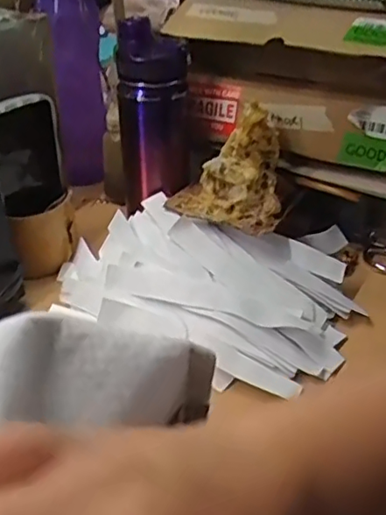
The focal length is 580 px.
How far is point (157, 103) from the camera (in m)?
0.573
